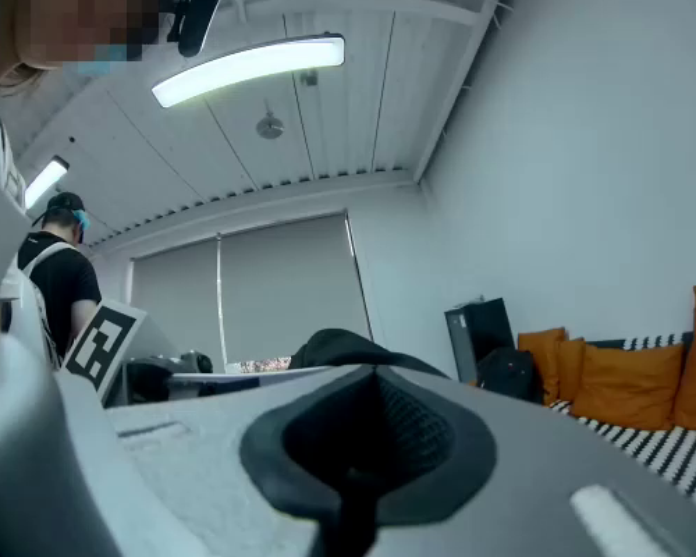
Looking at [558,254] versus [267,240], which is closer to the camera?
[558,254]

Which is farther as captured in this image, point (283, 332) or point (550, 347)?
point (283, 332)

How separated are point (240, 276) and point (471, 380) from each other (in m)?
2.733

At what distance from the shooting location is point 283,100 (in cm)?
138.5

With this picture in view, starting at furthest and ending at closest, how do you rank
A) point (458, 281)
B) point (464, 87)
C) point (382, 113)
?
point (458, 281)
point (382, 113)
point (464, 87)

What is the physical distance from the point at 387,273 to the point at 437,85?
1.949 meters

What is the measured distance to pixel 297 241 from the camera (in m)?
2.607

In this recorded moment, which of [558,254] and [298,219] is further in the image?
[298,219]

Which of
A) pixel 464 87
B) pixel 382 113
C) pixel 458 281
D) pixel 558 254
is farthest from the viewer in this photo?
pixel 458 281

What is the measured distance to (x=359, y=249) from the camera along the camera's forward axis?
2.376m

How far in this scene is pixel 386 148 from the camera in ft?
6.897

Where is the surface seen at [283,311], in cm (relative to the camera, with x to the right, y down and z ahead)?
(-75.0, 38.1, 241.0)

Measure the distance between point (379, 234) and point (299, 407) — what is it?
242.9cm

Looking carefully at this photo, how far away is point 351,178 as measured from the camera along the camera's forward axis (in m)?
2.477

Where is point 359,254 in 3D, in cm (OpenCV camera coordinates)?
(13.2, -27.6, 236.3)

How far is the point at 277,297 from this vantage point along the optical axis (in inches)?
96.60

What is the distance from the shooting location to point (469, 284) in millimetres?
1949

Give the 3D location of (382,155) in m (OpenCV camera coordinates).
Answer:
(0.378, -1.454, 2.202)

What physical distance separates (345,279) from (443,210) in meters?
1.407

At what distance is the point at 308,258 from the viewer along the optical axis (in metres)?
2.542

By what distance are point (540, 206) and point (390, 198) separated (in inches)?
70.51

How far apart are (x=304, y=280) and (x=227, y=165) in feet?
5.091

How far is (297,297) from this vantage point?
2440 mm
